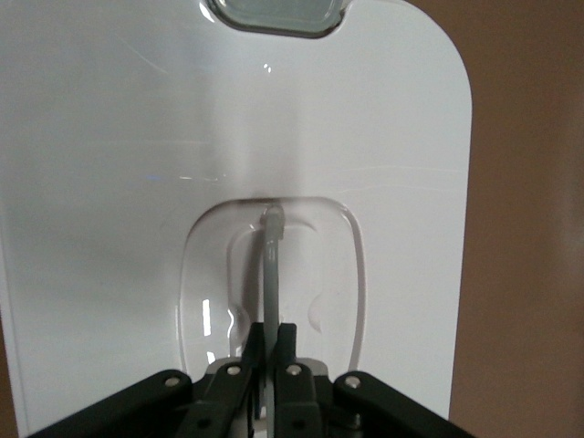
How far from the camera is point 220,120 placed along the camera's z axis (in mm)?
193

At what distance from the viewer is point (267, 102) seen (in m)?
0.200

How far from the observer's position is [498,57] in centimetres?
37.7

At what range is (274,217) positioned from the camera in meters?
0.200

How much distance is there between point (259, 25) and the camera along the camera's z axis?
0.193m

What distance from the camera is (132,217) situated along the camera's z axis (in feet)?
0.624

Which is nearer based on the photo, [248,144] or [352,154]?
[248,144]

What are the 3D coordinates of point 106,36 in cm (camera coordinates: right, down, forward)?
(-9.3, -9.2, 17.3)

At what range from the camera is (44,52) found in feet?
0.544

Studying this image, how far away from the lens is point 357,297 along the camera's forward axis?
0.809 ft

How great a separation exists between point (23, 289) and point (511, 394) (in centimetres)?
55.1

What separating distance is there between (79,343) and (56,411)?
4.3cm

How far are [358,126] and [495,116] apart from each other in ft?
0.785

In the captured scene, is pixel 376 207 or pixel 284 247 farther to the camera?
pixel 376 207

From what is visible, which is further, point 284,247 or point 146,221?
point 284,247

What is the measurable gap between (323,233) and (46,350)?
170mm

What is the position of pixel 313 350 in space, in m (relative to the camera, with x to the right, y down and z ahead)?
(0.012, 0.085, 0.234)
